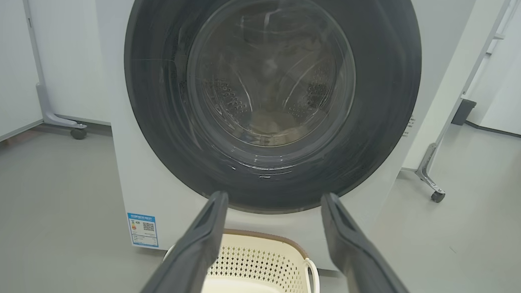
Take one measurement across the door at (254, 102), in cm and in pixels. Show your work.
True size ≈ 47.5 cm
Endpoints: (130, 102), (415, 102)
Size in the image = 415 - 130 = 285 px
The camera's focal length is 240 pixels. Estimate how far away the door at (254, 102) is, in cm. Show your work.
Depth = focal length · true size / size in the image = 240 · 47.5 / 285 = 40.0 cm
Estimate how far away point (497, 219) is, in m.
1.125
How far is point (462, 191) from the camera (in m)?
1.325
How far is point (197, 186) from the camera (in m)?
0.493
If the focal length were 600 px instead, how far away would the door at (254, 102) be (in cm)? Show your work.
Depth = focal length · true size / size in the image = 600 · 47.5 / 285 = 100.0 cm
